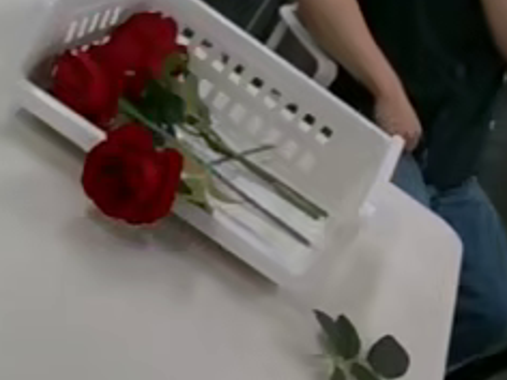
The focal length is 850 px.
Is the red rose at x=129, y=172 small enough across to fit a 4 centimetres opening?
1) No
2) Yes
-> 1) No
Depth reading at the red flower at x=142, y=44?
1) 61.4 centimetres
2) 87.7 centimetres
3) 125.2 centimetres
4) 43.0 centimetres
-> 2) 87.7 centimetres
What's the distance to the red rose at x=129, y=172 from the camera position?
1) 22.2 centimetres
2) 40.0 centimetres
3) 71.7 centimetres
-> 3) 71.7 centimetres
